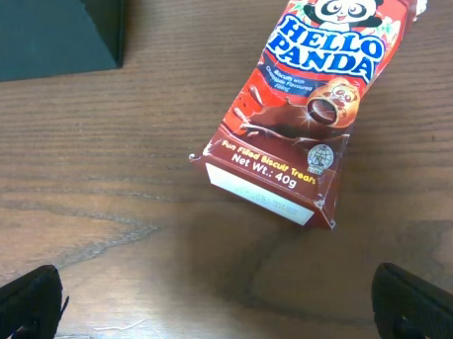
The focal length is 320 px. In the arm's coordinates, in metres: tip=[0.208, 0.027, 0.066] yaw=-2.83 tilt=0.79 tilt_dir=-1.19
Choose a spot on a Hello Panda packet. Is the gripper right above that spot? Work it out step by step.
Hello Panda packet: at (271, 155)
Going straight down, the gripper lands at: (224, 291)
Gap right in the picture ≈ 0.023 m
Gap up in the picture ≈ 0.057 m
Picture right, in the arm's axes = (cos(yaw), sin(yaw)) = (cos(-2.83), sin(-2.83)) = (-0.952, -0.307)
Picture up, in the arm's axes = (-sin(yaw), cos(yaw)) = (0.307, -0.952)
Move = gap right * picture right + gap up * picture up = 0.023 * (-0.952, -0.307) + 0.057 * (0.307, -0.952) = (-0.004, -0.061) m
Target = tip + move = (0.208, 0.027) + (-0.004, -0.061) = (0.204, -0.034) m
Distance to move = sqrt((-0.004)^2 + (-0.061)^2) = 0.061 m
Lined up (within 0.02 m)? 0.061 >= 0.02, so no
